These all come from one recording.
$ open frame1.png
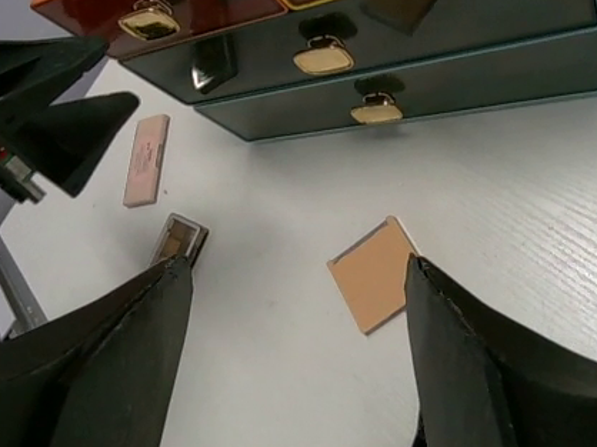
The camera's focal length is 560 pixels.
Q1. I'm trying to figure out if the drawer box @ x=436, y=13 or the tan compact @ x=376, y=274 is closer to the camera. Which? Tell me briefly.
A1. Looks like the drawer box.

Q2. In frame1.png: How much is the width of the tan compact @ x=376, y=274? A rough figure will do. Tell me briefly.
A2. Looks like 7cm.

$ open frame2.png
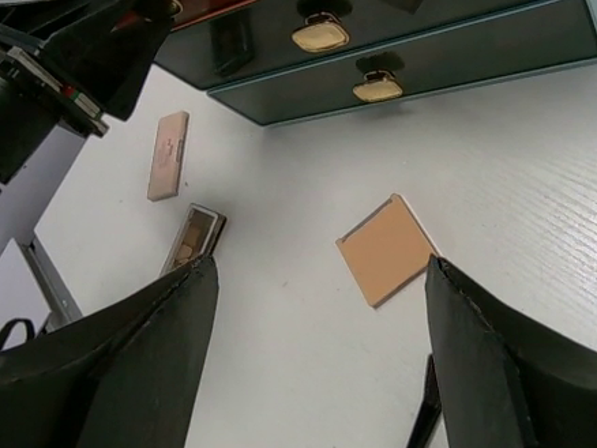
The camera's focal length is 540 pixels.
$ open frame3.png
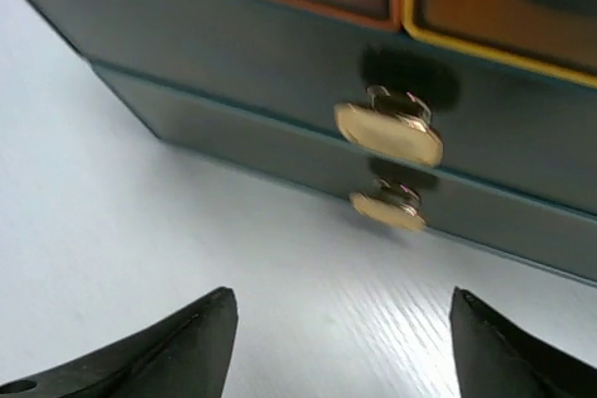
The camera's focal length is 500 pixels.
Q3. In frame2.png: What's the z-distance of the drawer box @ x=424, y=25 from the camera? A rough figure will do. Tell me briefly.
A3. Around 36cm.

